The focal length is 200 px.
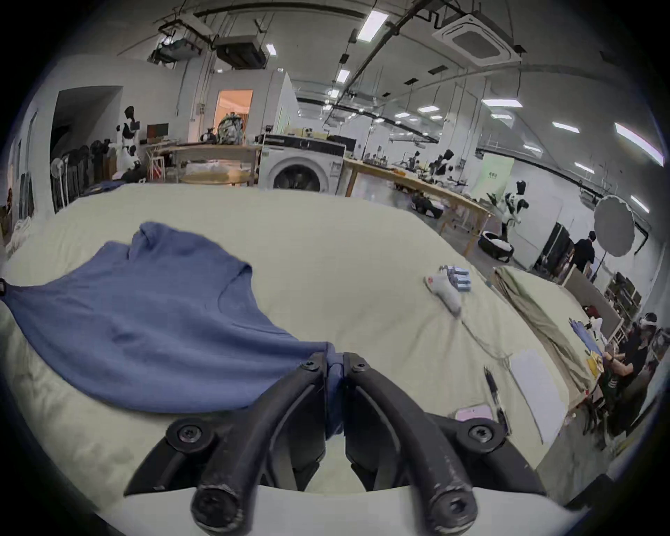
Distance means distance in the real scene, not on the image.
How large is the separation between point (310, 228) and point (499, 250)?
12.176 ft

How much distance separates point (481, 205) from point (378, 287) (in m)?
4.871

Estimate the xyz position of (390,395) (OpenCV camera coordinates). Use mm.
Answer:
(25, 57, 75)

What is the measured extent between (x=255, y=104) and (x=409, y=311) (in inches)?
263.04

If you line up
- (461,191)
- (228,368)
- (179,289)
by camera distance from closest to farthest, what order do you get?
(228,368)
(179,289)
(461,191)

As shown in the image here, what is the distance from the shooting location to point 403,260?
0.537m

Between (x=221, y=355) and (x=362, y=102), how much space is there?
886.2 cm

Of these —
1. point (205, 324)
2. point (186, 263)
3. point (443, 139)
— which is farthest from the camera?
point (443, 139)

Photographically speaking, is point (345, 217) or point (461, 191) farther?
point (461, 191)

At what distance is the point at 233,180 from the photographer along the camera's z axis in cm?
144.8

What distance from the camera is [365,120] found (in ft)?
20.322

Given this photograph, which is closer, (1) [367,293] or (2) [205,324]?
(2) [205,324]

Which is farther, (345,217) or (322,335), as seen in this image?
(345,217)

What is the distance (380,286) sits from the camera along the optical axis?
1.335 ft

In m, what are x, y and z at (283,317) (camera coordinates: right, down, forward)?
(-0.078, 0.075, 0.291)

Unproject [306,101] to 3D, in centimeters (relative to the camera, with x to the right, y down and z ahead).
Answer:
(-111.9, -660.0, 598.9)

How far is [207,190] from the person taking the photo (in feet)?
2.392

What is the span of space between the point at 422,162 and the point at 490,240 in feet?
13.964

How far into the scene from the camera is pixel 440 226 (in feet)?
11.683

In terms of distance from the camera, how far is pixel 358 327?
0.304m

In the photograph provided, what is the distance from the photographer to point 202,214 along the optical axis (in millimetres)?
516

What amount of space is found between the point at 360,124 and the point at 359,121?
9.1 cm

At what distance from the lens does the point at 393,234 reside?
688mm
